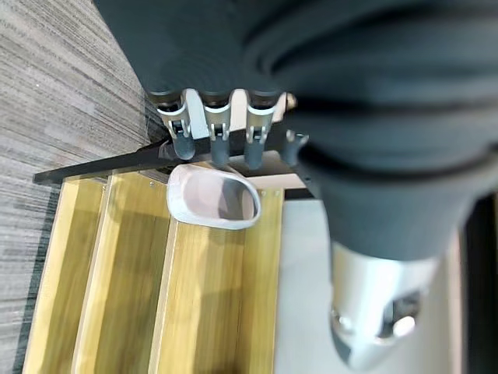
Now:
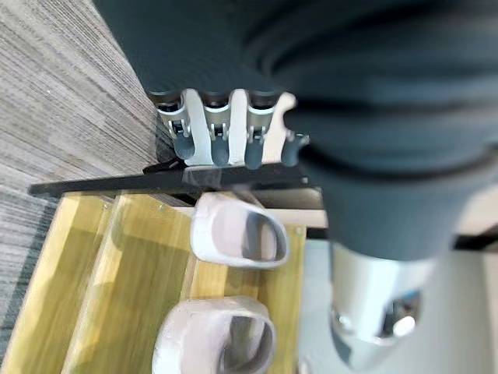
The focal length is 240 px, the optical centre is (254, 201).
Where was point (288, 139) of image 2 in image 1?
on the gripper
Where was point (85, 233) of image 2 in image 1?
[87, 213]
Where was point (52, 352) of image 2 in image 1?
[73, 316]
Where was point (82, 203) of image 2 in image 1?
[82, 187]
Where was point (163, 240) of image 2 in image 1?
[156, 212]
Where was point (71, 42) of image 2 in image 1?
[52, 34]
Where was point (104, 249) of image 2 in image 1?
[103, 224]
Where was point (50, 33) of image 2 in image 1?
[31, 27]
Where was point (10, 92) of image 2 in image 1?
[3, 90]
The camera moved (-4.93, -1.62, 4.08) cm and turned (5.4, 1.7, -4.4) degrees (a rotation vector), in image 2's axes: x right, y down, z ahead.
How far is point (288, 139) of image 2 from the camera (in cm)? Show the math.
In image 1: it moves with the camera, so can't triangulate
Estimated depth: about 12.8 cm
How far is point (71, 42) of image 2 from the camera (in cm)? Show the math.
In image 1: (52, 34)
Lens distortion: small
Corrected for the turn = (52, 34) rotated by (-5.4, -1.7, 4.4) degrees = (65, 48)
Shift in x = 65 - 71 = -6 px, too small to triangulate
Estimated depth: about 53.6 cm
